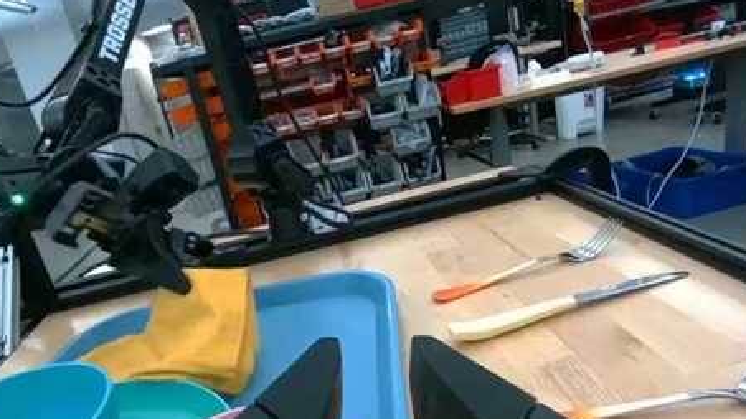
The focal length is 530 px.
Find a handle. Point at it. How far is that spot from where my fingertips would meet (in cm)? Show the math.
Where the fingertips would meet: at (372, 355), depth ≈ 10.9 cm
Handle: at (477, 329), depth ≈ 42.2 cm
Ahead = object depth − fingertip depth = 42.2 − 10.9 = 31.3 cm
Right of the fingertips ≈ 11.4 cm
Down from the fingertips ≈ 3.3 cm
Straight-line distance = √(ahead² + right² + down²) = √(31.3² + 11.4² + 3.3²) = 33.5 cm
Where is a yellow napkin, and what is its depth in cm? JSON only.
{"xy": [195, 345], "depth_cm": 45.4}
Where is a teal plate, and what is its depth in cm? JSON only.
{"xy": [165, 408], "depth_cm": 40.8}
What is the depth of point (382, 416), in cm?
35.9
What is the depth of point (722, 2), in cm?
322.4
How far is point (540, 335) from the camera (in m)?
0.41
